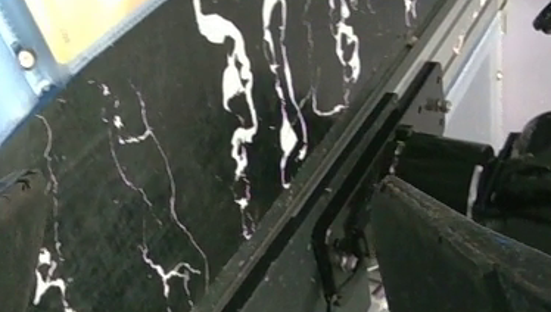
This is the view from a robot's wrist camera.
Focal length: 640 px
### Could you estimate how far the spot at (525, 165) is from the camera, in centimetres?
approx. 37.7cm

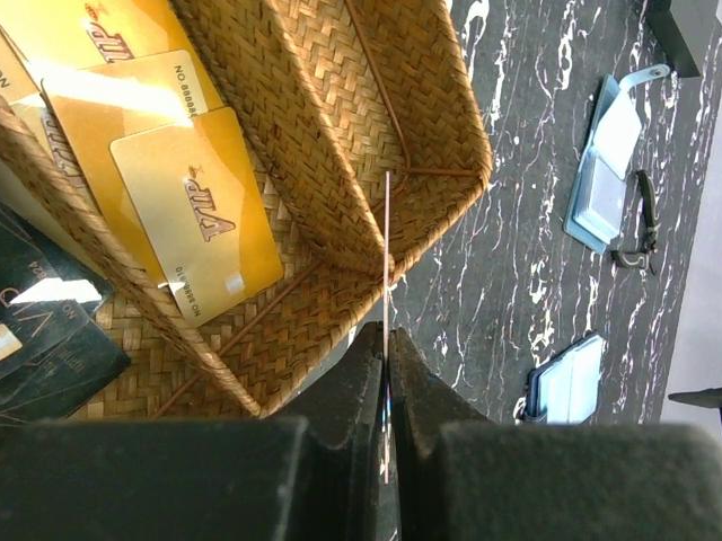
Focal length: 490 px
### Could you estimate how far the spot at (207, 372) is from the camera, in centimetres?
approx. 17.3cm

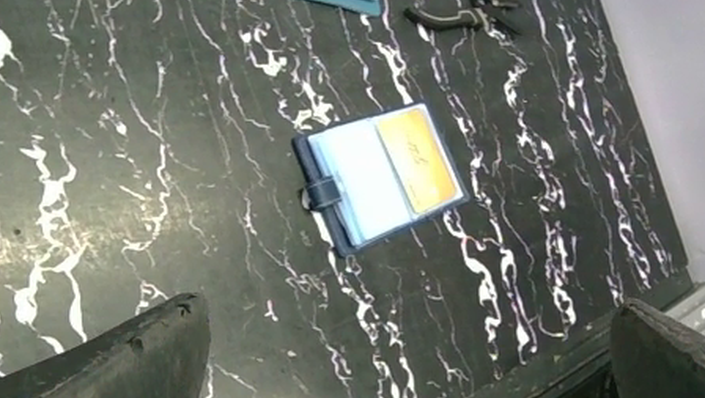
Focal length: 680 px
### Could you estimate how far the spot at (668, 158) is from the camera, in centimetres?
approx. 87.8cm

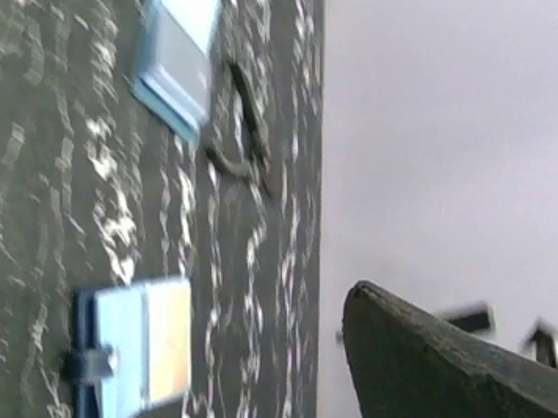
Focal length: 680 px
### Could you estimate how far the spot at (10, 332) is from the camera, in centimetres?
approx. 38.6cm

